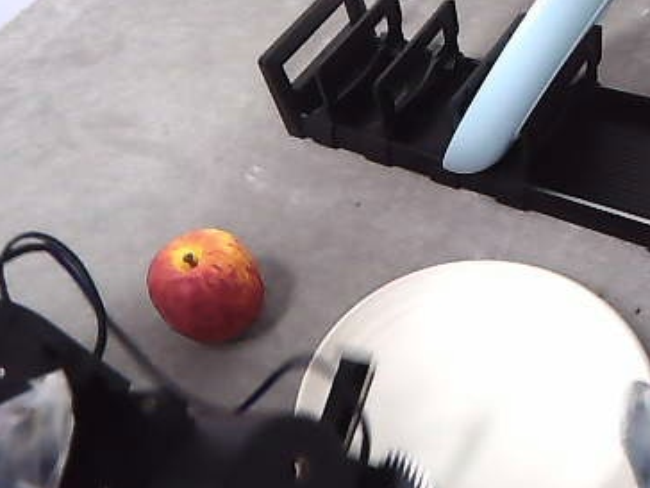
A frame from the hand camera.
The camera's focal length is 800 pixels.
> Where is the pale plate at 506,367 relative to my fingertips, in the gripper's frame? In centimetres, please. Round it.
right by 9 centimetres; down by 17 centimetres; forward by 31 centimetres
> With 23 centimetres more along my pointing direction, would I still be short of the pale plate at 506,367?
yes
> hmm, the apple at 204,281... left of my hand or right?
left
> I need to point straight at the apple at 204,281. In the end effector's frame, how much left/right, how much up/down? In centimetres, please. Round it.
left by 9 centimetres; down by 13 centimetres
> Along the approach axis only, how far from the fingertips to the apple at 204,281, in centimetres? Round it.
35 centimetres
